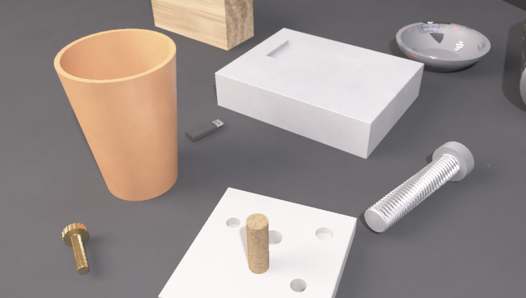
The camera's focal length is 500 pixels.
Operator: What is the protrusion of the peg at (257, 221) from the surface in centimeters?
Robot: 3.3
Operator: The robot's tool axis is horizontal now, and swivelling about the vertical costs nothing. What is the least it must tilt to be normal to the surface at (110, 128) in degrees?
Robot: 6
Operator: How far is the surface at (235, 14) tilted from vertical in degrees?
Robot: 0
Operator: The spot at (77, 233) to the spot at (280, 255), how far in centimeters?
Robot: 11.8
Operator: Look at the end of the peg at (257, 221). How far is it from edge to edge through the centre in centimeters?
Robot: 1.1
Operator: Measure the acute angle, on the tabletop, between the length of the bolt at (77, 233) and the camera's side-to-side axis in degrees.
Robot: 65
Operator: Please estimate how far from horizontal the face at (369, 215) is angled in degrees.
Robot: 90
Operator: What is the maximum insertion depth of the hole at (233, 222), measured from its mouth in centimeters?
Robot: 0.5
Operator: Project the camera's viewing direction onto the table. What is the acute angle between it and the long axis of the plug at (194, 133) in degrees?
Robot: 50
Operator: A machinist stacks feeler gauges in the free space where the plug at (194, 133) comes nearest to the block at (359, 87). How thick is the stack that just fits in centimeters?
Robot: 2.1
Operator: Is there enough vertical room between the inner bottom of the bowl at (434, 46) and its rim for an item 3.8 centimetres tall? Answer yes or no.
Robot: no
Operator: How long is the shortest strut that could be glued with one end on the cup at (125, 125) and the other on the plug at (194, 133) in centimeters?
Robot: 2.5
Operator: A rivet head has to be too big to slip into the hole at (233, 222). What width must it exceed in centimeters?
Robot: 0.8
